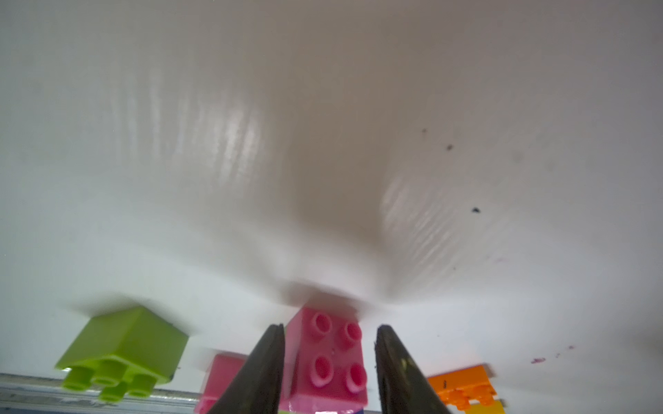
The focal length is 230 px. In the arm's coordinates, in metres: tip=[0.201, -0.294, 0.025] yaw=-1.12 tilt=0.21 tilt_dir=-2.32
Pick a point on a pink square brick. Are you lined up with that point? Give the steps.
Pink square brick: pixel (323, 363)
Going straight down, the gripper lands at: (329, 336)
Offset right in the image ≈ -0.003 m
Offset up in the image ≈ 0.003 m
Image right, in the arm's axes = (cos(yaw), sin(yaw)) = (cos(-1.12), sin(-1.12)) = (0.436, -0.900)
Image up, in the arm's axes = (-sin(yaw), cos(yaw)) = (0.900, 0.436)
Move = offset right * image right + offset up * image up = -0.003 * (0.436, -0.900) + 0.003 * (0.900, 0.436) = (0.001, 0.004) m
New position = tip + move = (0.201, -0.294) + (0.001, 0.004) = (0.202, -0.290) m
Length of the move = sqrt(0.001^2 + 0.004^2) = 0.004 m
Lined up (within 0.02 m)? 0.004 < 0.02, so yes
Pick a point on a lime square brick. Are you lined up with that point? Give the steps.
Lime square brick: pixel (125, 351)
Going straight down, the gripper lands at: (329, 336)
Offset right in the image ≈ -0.080 m
Offset up in the image ≈ 0.003 m
Image right, in the arm's axes = (cos(yaw), sin(yaw)) = (cos(-1.12), sin(-1.12)) = (0.436, -0.900)
Image up, in the arm's axes = (-sin(yaw), cos(yaw)) = (0.900, 0.436)
Move = offset right * image right + offset up * image up = -0.080 * (0.436, -0.900) + 0.003 * (0.900, 0.436) = (-0.032, 0.073) m
New position = tip + move = (0.201, -0.294) + (-0.032, 0.073) = (0.169, -0.221) m
Length of the move = sqrt((-0.032)^2 + 0.073^2) = 0.080 m
Lined up (within 0.02 m)? 0.080 >= 0.02, so no
